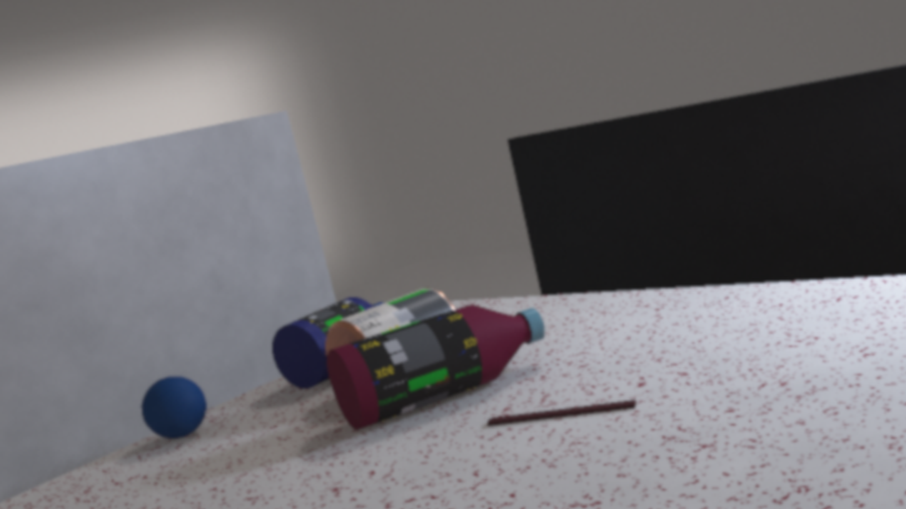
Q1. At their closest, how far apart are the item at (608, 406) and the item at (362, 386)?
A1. about 74mm

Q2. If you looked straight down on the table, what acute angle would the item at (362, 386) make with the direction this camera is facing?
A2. about 67 degrees

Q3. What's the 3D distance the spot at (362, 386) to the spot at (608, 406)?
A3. about 196mm

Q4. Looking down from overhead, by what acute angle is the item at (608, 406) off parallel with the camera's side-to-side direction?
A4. about 18 degrees

